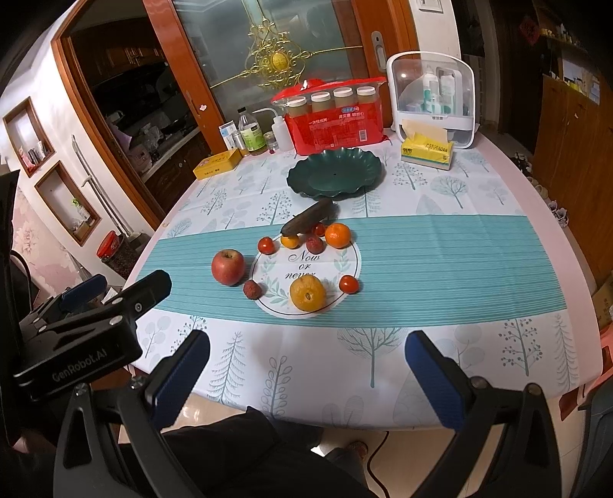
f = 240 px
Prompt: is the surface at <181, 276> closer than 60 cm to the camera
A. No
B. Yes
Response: B.

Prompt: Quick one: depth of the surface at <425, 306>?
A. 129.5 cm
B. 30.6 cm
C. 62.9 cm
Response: B.

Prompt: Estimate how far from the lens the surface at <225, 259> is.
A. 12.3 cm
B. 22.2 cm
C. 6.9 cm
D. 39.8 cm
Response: D.

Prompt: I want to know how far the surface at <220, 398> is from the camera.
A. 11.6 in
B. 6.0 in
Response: A.

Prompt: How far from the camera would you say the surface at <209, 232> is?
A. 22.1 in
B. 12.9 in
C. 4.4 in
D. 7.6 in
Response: A.

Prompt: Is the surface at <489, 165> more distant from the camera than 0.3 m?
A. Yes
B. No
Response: A.

